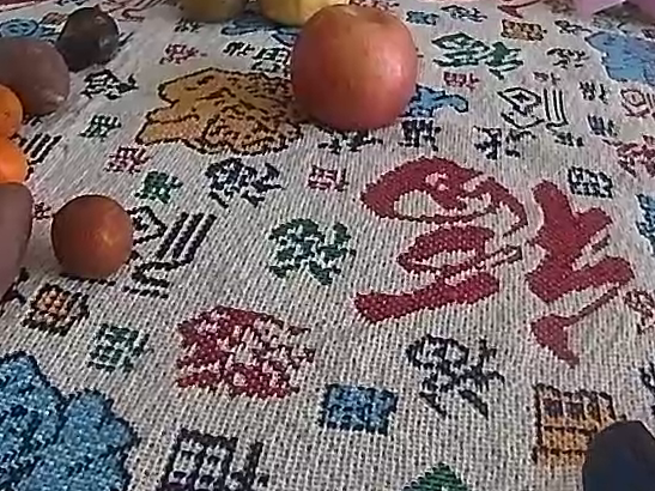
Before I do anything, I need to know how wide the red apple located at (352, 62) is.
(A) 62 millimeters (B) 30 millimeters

A

